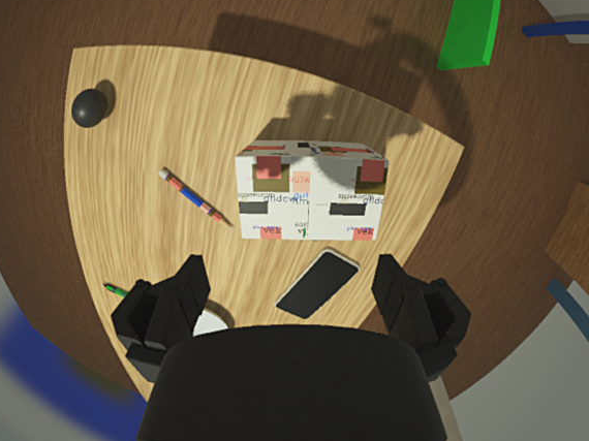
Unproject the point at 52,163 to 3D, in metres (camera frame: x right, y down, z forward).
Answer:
(-1.679, -0.383, 0.985)

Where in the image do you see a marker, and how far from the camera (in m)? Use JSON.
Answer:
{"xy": [115, 289], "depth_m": 0.390}

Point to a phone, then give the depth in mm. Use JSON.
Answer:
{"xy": [317, 284], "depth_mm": 364}

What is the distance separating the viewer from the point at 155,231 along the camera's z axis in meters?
0.33

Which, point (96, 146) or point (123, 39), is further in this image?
point (123, 39)

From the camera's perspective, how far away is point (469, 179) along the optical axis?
1053 millimetres

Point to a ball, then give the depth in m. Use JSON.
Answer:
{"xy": [89, 107], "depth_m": 0.195}

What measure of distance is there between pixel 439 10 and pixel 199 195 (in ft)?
4.31

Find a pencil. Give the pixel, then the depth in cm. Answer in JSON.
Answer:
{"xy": [192, 197], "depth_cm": 29.5}

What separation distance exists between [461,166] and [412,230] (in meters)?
1.04

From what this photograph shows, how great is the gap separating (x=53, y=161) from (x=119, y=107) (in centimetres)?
161.2

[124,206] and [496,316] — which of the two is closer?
[124,206]

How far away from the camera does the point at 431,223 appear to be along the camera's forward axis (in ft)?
3.88

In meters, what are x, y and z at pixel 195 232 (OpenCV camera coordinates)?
(-0.147, 0.019, 0.331)

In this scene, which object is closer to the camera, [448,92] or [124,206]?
[124,206]

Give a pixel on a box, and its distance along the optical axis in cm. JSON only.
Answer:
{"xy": [310, 190], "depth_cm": 20.3}

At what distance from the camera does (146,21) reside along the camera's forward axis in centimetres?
68.2

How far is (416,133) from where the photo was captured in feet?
0.86

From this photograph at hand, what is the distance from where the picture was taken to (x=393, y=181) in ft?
0.96

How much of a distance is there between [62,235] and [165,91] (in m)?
2.02

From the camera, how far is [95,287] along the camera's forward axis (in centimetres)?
40.9

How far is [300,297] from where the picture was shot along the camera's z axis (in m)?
0.38
